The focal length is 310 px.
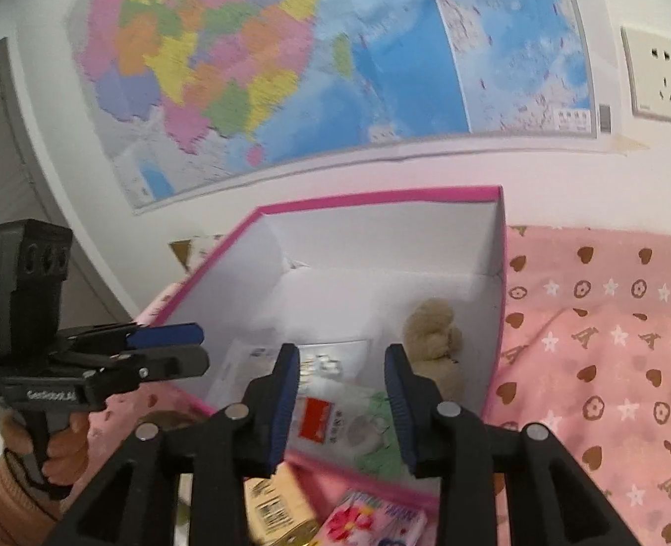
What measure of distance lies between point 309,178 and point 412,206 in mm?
147

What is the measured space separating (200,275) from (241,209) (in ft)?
0.599

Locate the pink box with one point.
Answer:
[497, 262]

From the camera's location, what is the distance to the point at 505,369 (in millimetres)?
216

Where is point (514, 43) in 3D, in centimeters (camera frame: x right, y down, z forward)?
(15.1, -19.8, 17.3)

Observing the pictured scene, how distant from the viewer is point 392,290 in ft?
1.091

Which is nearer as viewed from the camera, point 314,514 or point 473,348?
point 314,514

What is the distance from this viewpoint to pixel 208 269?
318 mm

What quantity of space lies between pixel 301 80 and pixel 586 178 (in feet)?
1.019

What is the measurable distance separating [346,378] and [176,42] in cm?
47.8

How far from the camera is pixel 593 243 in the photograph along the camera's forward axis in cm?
22.7

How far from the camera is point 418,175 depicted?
1.014 ft

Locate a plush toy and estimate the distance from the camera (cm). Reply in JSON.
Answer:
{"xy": [435, 342], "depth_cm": 19.9}

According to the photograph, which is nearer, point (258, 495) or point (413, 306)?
point (258, 495)

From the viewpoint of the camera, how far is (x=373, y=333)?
0.290 m

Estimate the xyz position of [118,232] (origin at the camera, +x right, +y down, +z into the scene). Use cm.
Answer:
(-67.2, -13.0, 77.1)

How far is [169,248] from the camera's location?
662 millimetres

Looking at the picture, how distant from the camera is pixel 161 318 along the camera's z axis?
0.269m
